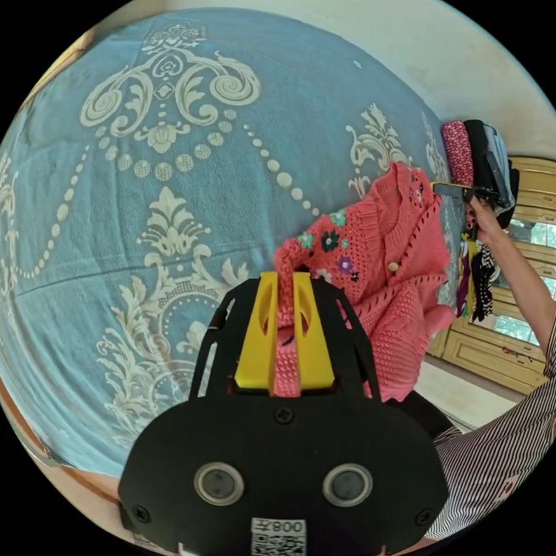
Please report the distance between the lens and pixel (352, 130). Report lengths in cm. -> It's roughly 20.2 centimetres from the lens.
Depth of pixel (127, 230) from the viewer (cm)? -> Close to 12.7 centimetres.
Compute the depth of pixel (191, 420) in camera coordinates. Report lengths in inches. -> That's 1.7 inches.
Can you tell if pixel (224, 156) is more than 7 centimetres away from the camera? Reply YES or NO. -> YES
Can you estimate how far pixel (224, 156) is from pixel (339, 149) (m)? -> It comes to 0.155 metres.
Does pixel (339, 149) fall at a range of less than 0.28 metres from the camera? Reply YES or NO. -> YES
